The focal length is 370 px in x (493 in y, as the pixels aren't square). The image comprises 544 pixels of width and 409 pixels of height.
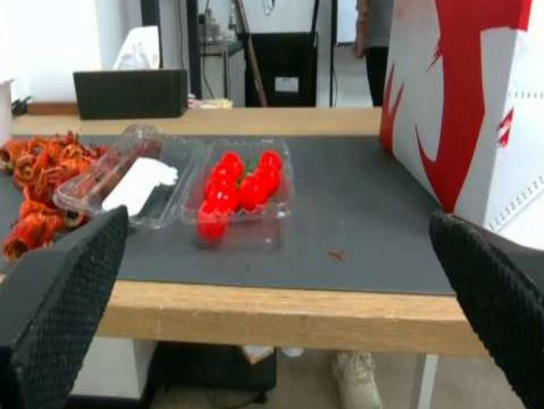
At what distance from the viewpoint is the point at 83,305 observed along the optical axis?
0.292 ft

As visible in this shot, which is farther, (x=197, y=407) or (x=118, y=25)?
(x=197, y=407)

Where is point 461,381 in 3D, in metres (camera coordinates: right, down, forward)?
(0.642, 0.450, 1.291)

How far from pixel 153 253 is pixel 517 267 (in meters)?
0.313

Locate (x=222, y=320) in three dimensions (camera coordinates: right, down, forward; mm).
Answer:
(-42, 72, 304)

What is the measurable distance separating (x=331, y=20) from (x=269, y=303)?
2452mm

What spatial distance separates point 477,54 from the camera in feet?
1.116

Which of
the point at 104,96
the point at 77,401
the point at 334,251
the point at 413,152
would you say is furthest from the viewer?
the point at 77,401

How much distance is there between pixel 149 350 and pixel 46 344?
125.8 cm

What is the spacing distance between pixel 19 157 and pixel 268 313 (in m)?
0.374

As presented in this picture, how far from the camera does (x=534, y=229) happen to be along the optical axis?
0.345 metres

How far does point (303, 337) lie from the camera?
30.7 cm

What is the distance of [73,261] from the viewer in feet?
0.280

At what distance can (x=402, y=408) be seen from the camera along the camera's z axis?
1.212 metres

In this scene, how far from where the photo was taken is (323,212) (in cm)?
42.8

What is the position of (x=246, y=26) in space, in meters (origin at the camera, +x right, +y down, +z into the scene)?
(-0.185, -0.943, 2.573)

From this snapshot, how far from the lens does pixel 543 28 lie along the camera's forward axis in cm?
28.8

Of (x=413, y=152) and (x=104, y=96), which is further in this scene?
(x=104, y=96)

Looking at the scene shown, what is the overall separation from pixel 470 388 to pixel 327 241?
1161mm

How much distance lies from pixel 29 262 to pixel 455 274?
0.117m

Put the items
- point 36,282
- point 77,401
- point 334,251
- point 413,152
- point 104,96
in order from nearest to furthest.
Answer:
point 36,282, point 334,251, point 413,152, point 104,96, point 77,401

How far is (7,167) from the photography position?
18.89 inches

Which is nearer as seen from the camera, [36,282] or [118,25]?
[36,282]
